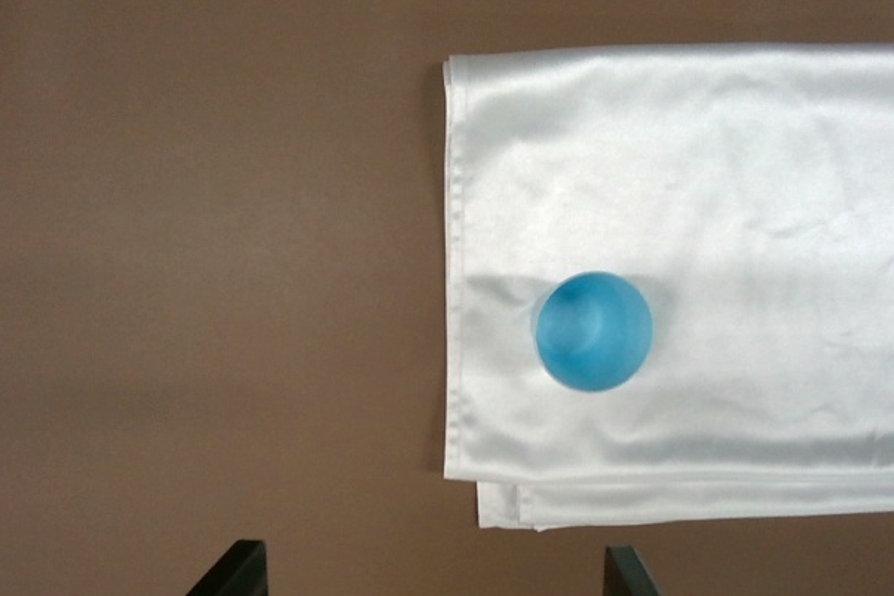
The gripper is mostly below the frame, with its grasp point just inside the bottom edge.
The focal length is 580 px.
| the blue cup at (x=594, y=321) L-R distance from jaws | 87mm right |
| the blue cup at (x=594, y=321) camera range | 365mm |
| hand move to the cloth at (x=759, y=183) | 224mm right, 166mm up, 278mm forward |
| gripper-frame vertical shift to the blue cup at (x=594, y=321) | 65mm up |
